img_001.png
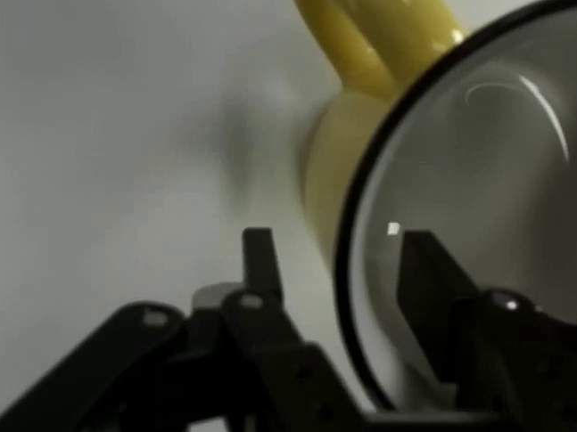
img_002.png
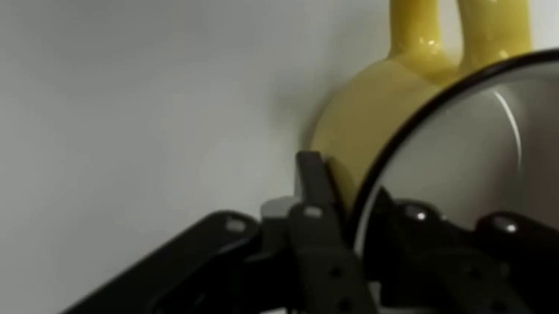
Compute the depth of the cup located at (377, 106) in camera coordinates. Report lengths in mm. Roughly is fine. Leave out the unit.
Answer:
157
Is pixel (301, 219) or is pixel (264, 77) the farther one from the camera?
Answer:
pixel (264, 77)
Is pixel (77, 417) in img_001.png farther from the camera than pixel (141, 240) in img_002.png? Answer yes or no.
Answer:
No
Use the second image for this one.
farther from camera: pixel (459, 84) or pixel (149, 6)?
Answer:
pixel (149, 6)
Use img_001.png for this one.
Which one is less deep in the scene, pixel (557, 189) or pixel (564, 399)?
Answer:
pixel (564, 399)
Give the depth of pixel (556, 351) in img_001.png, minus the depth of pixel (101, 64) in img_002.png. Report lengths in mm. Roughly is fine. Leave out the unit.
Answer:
-67
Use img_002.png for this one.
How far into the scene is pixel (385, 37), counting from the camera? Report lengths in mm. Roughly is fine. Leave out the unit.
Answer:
185
